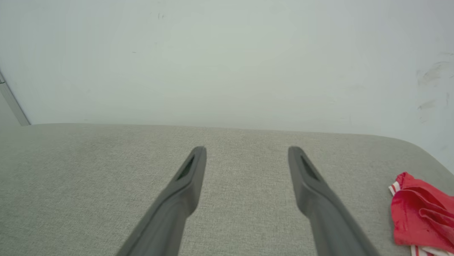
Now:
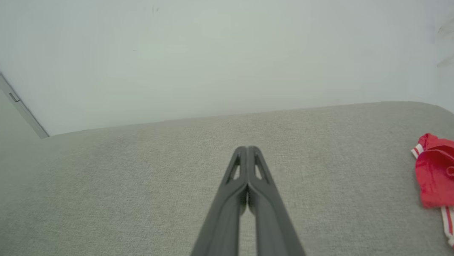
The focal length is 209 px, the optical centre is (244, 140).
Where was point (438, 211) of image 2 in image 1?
[408, 249]
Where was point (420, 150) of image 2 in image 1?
[397, 188]
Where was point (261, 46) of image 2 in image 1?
[259, 66]
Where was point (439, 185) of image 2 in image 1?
[411, 224]
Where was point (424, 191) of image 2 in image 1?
[397, 228]
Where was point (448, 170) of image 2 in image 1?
[420, 211]
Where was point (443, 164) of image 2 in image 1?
[416, 205]
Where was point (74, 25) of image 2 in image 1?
[76, 17]
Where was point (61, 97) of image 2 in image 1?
[49, 86]
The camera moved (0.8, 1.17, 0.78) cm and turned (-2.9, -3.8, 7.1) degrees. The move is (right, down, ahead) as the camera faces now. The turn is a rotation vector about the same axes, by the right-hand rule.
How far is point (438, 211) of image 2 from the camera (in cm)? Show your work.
In image 1: (408, 249)
Lens distortion: too large to triangulate
Depth ≈ 22.0 cm
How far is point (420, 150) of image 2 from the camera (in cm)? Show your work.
In image 1: (397, 188)
Lens distortion: small
With the camera's turn undone = (397, 188) rotated by (2.9, 3.8, -7.1) degrees = (422, 158)
Disparity in y = 158 - 150 = 8 px, too small to triangulate
Depth ≈ 28.2 cm
